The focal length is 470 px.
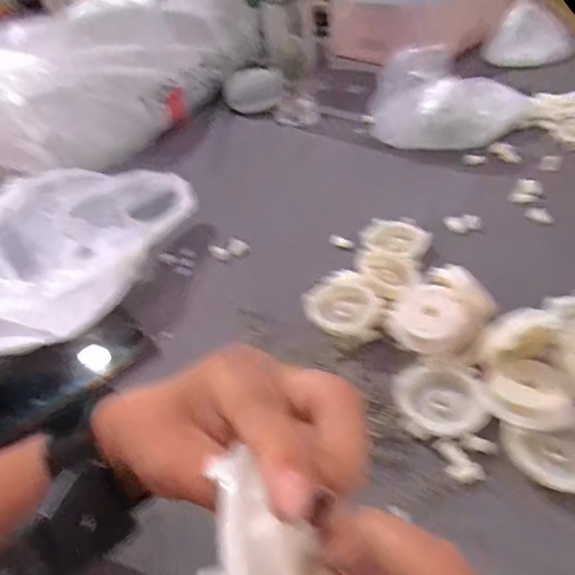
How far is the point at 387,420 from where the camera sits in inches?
12.87

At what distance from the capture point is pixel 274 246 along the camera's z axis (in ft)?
2.35

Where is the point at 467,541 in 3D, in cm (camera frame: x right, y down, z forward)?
(10.6, 14.9, 27.9)

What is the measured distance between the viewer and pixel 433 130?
579 mm

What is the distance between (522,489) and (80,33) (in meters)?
0.83

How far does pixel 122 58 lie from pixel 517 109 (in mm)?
613

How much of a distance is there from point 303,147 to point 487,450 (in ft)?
1.71

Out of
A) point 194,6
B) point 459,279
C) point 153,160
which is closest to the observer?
point 459,279

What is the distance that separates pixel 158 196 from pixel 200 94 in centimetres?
31.7

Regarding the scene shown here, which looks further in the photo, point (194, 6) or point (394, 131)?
point (194, 6)

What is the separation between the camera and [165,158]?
0.71 m

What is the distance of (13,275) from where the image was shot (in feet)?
1.48

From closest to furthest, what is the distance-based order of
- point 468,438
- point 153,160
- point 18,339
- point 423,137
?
1. point 468,438
2. point 18,339
3. point 423,137
4. point 153,160

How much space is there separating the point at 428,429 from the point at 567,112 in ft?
1.68

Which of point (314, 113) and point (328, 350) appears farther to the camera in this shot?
point (314, 113)

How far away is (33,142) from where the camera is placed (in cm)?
61.2

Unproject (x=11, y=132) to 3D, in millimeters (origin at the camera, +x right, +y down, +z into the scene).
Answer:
(-340, -191, 584)

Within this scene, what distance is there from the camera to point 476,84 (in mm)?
591

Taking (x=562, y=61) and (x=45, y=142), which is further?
(x=562, y=61)

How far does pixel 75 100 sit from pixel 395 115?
1.370ft

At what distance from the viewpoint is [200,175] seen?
2.167 ft

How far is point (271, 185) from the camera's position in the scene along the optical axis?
71.1cm

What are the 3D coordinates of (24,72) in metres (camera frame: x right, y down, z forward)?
(-0.368, -0.300, 0.662)
